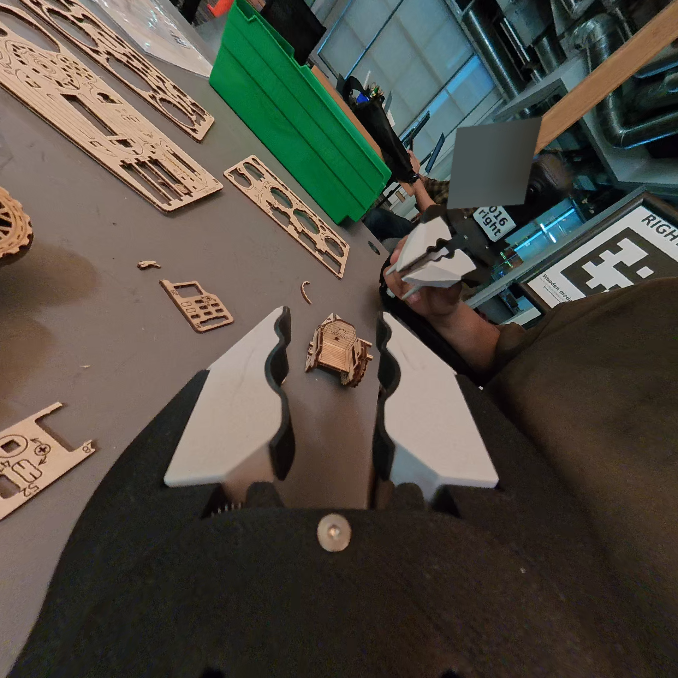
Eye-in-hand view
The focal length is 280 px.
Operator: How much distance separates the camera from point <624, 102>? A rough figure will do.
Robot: 110 inches
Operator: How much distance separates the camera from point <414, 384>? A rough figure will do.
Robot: 3 inches
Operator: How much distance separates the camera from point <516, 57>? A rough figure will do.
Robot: 171 inches
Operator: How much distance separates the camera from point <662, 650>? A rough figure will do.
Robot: 6 inches
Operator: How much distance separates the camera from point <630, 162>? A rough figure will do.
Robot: 125 inches
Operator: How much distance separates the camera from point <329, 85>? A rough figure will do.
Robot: 55 inches
